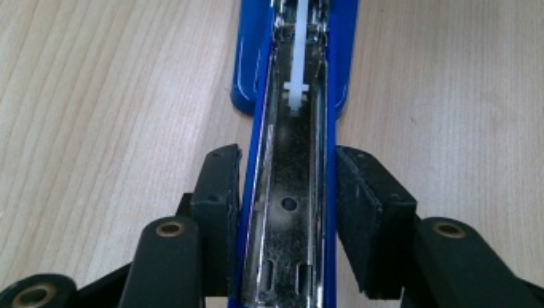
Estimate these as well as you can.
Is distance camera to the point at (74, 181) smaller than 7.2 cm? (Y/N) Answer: N
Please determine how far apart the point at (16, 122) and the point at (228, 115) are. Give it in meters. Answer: Roughly 0.093 m.
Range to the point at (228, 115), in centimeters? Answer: Estimated at 15.3 cm.
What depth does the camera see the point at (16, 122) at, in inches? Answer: That's 5.7 in.
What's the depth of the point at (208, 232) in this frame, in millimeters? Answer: Estimated at 76 mm.
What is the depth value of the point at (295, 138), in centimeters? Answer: About 9.9 cm.
